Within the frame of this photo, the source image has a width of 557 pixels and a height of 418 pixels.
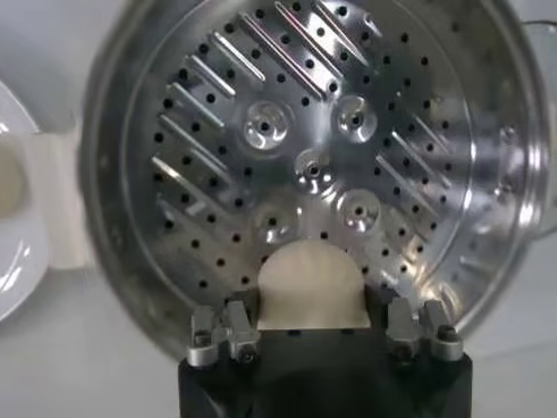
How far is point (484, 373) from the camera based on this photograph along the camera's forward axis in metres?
0.543

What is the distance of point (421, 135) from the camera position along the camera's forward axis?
30.3 centimetres

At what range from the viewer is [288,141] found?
28.7cm

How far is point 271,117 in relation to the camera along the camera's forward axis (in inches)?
11.16

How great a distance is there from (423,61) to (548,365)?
55.0 cm

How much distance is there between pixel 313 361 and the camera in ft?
0.460

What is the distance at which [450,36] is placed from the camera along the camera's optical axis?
0.284m

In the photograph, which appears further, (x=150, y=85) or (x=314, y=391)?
(x=150, y=85)

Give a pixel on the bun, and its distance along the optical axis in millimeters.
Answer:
[313,287], 218 millimeters

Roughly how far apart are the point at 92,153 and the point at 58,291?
286 mm

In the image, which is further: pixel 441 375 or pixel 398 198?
pixel 398 198

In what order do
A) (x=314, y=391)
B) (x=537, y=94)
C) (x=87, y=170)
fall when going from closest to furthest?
(x=314, y=391), (x=87, y=170), (x=537, y=94)

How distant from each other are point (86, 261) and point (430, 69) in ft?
0.940

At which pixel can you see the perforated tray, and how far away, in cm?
(313,160), 29.2 cm

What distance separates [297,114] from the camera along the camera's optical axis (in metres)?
0.286

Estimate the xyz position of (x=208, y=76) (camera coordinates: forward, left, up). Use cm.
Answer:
(27.3, 5.0, 9.4)

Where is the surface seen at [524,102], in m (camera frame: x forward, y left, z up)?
(0.248, -0.171, 0.074)

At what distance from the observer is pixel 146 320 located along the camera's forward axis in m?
0.226

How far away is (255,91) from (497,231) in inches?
8.33
